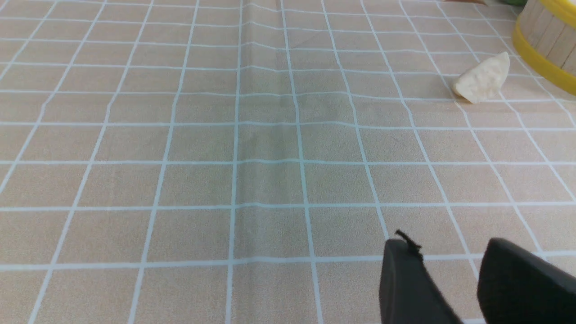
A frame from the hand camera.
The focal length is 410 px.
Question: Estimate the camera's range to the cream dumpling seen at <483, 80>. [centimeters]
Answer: 37.3 centimeters.

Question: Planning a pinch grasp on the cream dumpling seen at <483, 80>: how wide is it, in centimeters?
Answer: 3.2 centimeters.

